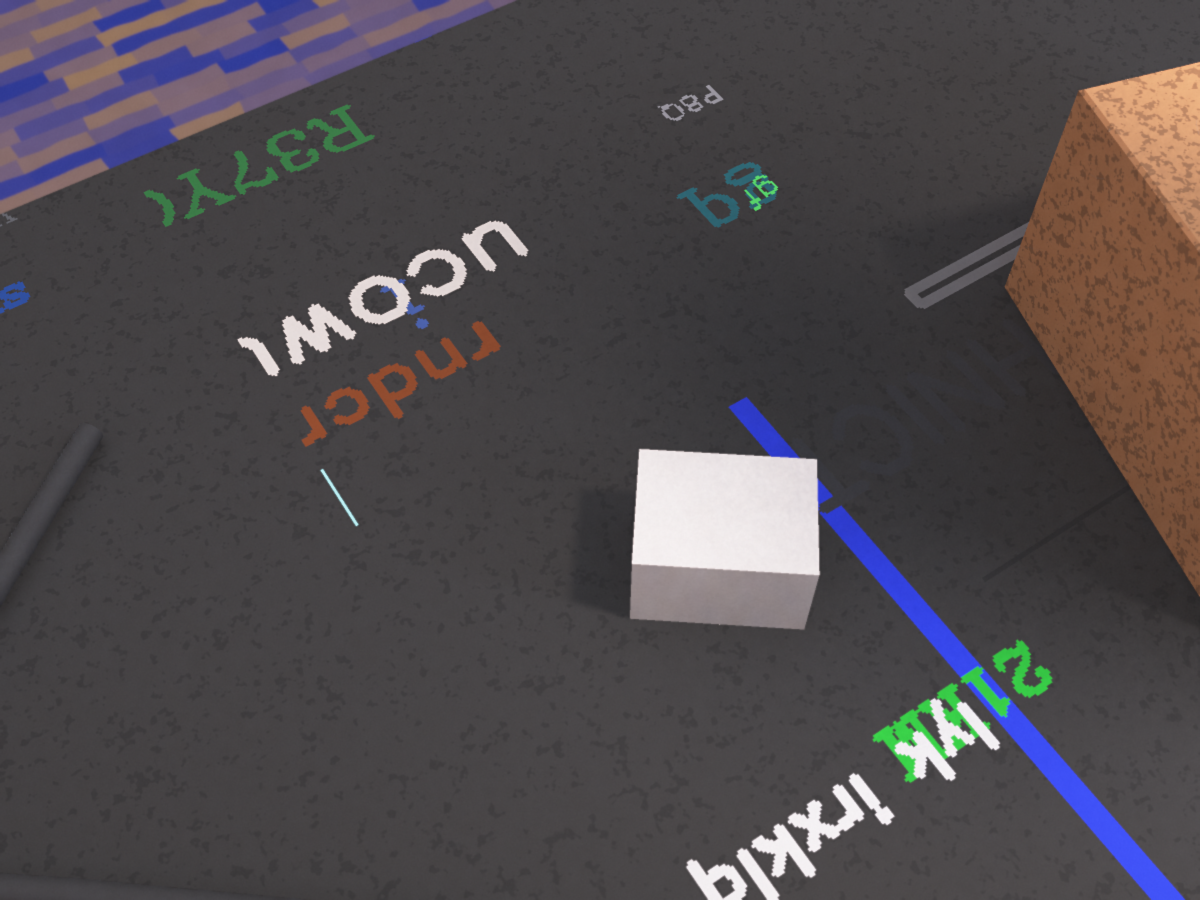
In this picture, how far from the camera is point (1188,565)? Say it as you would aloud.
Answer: Three hundred seven millimetres
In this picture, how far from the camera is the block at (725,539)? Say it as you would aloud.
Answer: Two hundred eighty-six millimetres
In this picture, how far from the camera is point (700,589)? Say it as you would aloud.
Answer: Two hundred ninety millimetres
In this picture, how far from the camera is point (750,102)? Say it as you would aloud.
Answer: Three hundred ninety-five millimetres
